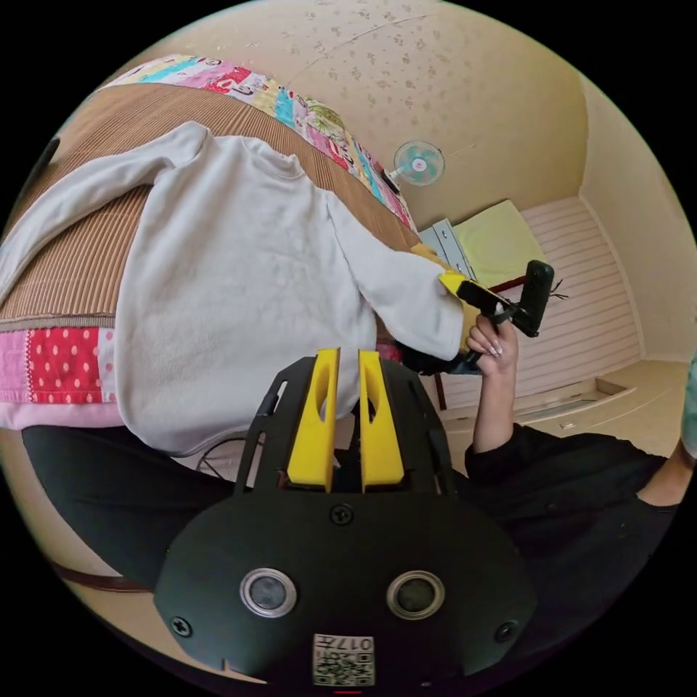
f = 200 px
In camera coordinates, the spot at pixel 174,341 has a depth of 23cm.
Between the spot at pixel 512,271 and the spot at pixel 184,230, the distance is 330cm.
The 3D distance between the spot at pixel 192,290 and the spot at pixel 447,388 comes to 390cm.
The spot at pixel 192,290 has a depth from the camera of 25cm.
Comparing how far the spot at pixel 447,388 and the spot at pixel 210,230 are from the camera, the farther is the spot at pixel 447,388.
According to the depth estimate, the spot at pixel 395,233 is 118cm from the camera.
